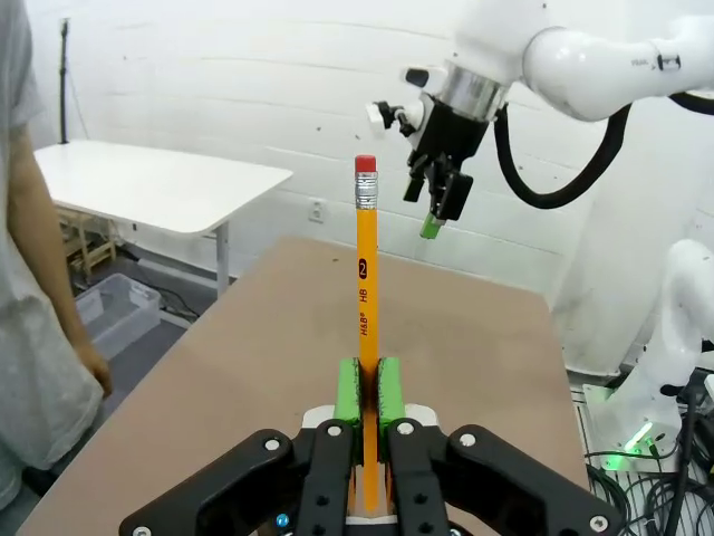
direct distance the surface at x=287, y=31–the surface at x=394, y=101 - 55 cm
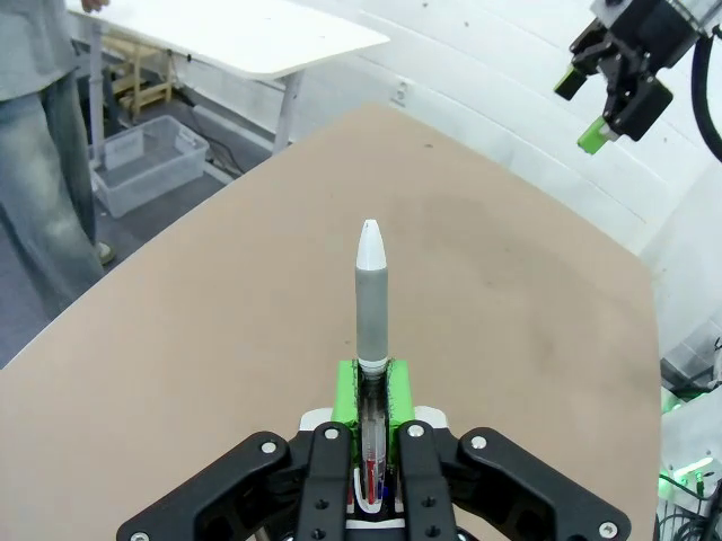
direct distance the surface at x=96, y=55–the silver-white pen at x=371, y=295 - 163 cm
